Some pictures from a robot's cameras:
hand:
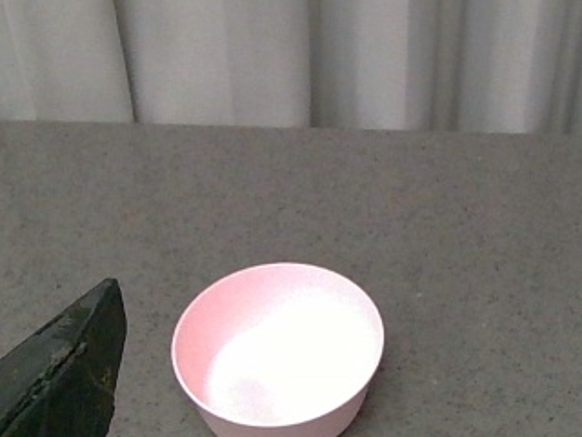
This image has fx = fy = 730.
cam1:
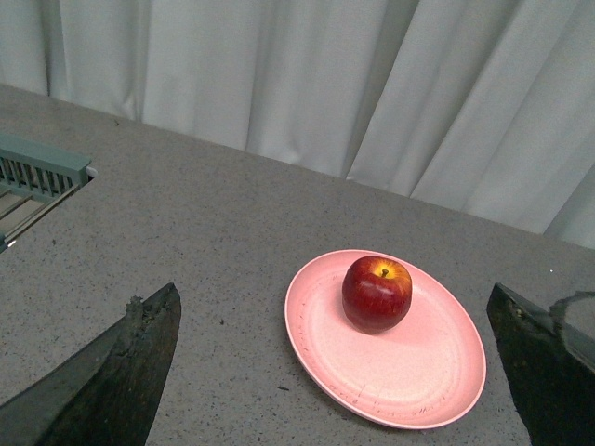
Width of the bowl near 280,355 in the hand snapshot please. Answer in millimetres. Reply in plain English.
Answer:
That'd be about 123mm.
